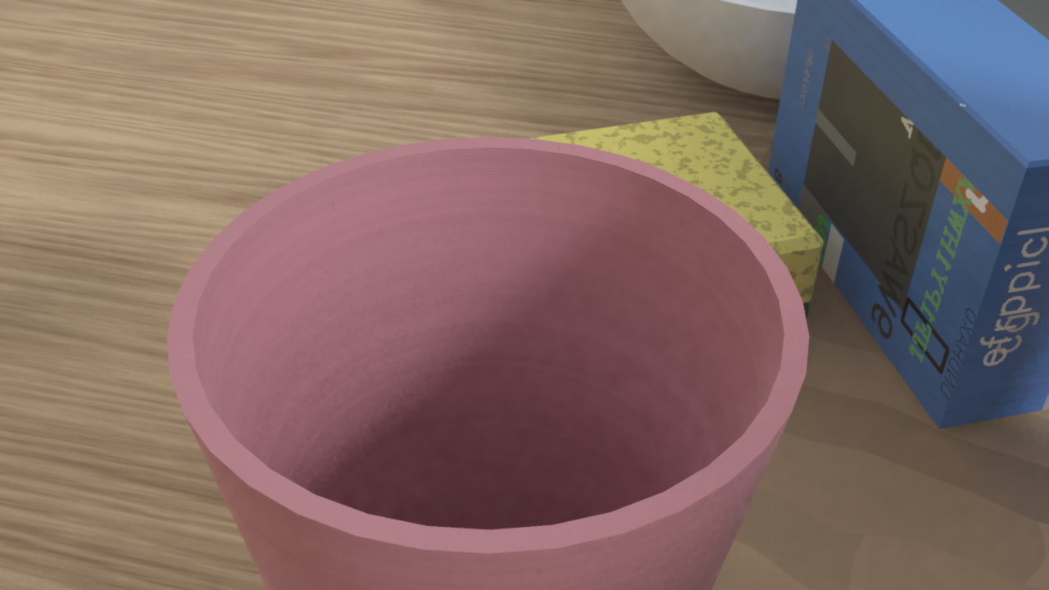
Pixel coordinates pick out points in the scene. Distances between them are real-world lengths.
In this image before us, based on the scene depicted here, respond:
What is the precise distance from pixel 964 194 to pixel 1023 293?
22mm

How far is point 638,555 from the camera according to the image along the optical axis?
0.12 metres

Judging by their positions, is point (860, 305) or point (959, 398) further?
point (860, 305)

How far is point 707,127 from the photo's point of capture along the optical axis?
0.29 metres

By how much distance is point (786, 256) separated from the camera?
0.25 meters

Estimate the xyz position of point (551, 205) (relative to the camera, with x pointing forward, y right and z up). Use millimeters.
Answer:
(179, 4, 14)

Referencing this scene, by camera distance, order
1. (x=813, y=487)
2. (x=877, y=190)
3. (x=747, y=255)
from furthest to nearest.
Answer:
(x=877, y=190) > (x=813, y=487) > (x=747, y=255)

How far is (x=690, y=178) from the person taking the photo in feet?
0.89

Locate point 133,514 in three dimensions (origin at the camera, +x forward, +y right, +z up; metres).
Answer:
(0.225, -0.075, -0.042)

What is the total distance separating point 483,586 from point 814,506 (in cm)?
12.2

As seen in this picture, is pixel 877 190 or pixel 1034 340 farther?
pixel 877 190

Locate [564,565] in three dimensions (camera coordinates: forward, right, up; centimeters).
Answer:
(12.0, 0.4, -2.8)

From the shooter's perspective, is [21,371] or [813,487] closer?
[813,487]

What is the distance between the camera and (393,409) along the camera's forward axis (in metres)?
0.19

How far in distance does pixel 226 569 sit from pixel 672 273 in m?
0.10

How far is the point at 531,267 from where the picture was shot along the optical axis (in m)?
0.18

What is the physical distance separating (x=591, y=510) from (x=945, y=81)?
0.11 metres

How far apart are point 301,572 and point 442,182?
68 mm

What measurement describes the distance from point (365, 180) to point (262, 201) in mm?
16

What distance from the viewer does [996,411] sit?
9.60 inches

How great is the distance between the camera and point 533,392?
19.7cm

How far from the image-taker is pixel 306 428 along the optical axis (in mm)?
179

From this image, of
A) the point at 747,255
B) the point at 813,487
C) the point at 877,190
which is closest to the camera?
the point at 747,255
